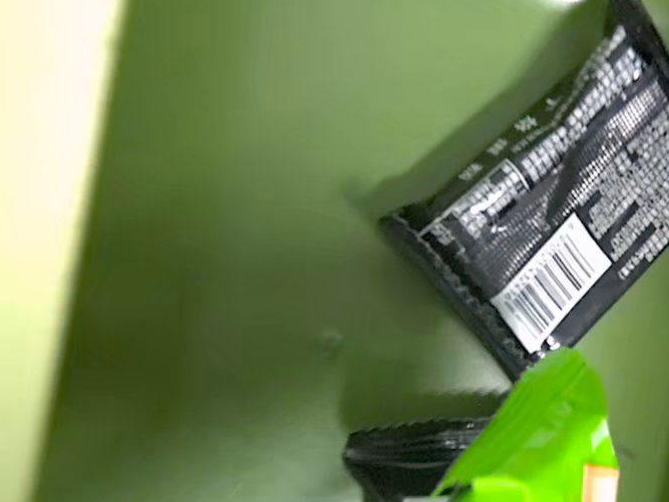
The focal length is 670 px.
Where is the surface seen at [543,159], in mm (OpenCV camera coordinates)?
(44, -18, 137)

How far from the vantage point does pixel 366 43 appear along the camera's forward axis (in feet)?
0.48

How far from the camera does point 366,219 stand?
149 mm

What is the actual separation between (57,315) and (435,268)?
0.249 feet

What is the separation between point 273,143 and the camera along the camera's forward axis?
5.80 inches

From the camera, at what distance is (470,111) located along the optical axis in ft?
0.48

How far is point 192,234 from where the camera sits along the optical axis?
148 millimetres

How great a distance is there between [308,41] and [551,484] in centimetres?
9.8

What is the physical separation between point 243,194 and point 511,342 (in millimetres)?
62

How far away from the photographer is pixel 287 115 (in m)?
0.15

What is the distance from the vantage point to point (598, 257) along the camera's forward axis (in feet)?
0.46

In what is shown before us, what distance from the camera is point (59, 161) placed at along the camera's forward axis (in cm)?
8.1

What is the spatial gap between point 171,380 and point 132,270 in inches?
0.86

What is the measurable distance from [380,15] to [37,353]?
0.10 metres

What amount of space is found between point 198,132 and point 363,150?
32 mm

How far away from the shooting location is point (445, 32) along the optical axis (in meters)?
0.15

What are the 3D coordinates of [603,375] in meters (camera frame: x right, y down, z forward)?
(0.065, 0.029, 0.154)

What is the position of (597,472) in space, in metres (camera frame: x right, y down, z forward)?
(0.039, 0.031, 0.094)
